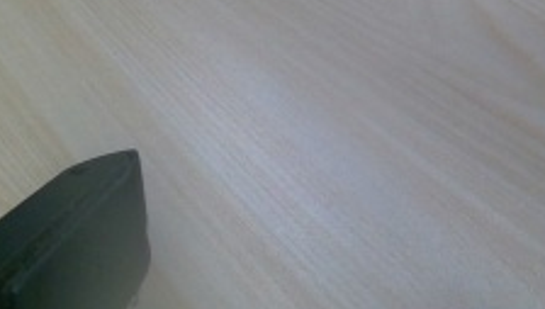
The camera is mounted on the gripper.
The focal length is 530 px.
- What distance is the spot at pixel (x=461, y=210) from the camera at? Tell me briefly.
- 157 millimetres, roughly.
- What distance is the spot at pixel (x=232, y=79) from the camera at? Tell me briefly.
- 198 millimetres, roughly.
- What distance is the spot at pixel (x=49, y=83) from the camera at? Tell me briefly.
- 214 millimetres, roughly.
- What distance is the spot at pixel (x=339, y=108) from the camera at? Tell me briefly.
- 183 millimetres, roughly.
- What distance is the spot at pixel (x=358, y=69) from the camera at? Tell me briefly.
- 189 millimetres, roughly.
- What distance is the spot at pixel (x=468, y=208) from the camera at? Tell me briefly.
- 157 millimetres, roughly.
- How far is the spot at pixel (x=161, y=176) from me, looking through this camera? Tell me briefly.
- It's 184 millimetres away.
